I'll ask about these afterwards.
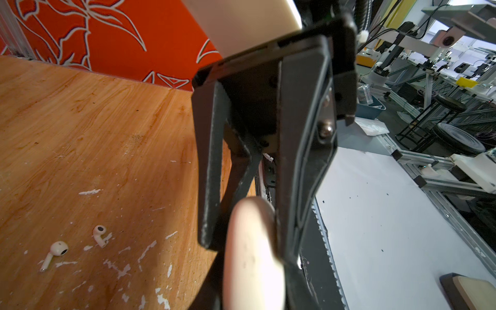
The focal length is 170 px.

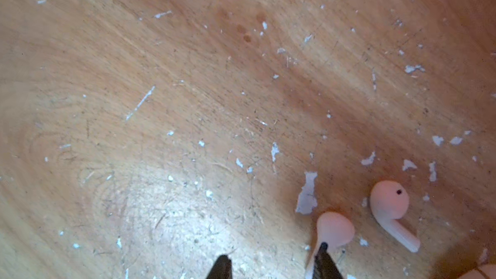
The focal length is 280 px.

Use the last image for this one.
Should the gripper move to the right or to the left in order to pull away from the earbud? Left.
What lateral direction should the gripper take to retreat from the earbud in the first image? Right.
